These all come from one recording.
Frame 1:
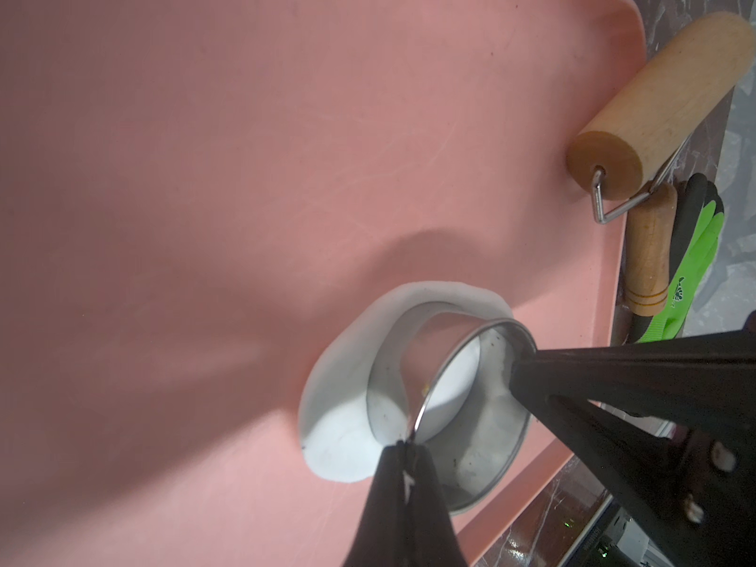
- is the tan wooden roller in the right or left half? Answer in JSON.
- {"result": "right"}
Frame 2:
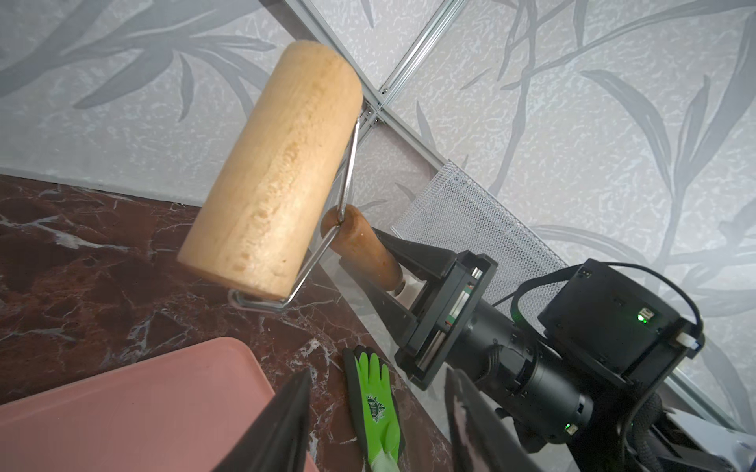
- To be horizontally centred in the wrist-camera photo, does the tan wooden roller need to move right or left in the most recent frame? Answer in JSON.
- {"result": "right"}
